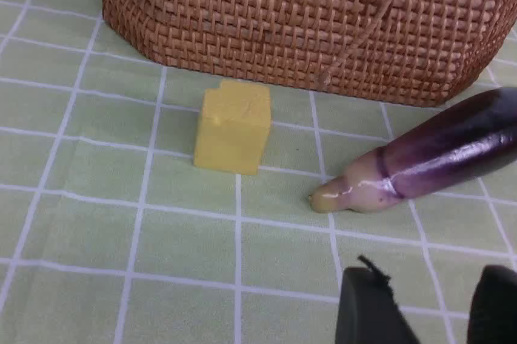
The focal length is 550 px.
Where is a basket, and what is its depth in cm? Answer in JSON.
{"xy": [366, 20], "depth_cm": 31.0}
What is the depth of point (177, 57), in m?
0.343
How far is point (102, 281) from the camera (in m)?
0.231
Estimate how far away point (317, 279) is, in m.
0.259
